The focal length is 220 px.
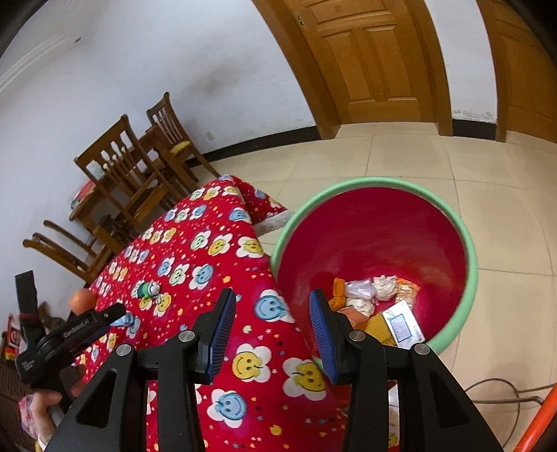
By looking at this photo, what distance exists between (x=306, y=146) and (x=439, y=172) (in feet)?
3.258

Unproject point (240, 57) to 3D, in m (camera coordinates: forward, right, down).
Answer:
(1.236, -0.267, -1.232)

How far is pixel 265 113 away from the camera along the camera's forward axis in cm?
160.5

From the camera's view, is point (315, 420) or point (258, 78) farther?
point (258, 78)

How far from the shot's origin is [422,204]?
9.10 inches

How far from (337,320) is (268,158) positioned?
1772 millimetres

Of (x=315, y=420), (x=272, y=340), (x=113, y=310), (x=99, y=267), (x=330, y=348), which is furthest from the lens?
(x=99, y=267)

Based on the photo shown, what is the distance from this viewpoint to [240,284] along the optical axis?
21.7cm

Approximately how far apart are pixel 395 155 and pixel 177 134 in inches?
65.70

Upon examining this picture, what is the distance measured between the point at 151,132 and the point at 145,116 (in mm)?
1342

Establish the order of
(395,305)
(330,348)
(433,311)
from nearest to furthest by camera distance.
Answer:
(330,348) → (433,311) → (395,305)

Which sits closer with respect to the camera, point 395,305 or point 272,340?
point 272,340

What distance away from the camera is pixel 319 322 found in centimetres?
9.2

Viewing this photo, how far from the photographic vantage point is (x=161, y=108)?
1.489m

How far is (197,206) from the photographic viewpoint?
394 mm

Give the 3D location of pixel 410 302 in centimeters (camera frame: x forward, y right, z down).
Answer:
(34.1, 25.0, 14.0)

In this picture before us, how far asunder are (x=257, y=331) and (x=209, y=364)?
119 millimetres

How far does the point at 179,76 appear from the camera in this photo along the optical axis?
4.944 feet

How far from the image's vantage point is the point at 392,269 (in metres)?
0.373

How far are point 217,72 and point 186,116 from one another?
0.692 meters

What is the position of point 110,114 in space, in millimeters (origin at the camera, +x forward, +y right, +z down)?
(1782, -1965, -1357)

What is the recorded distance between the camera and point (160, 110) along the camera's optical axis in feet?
4.978

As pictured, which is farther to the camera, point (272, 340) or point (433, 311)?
point (433, 311)
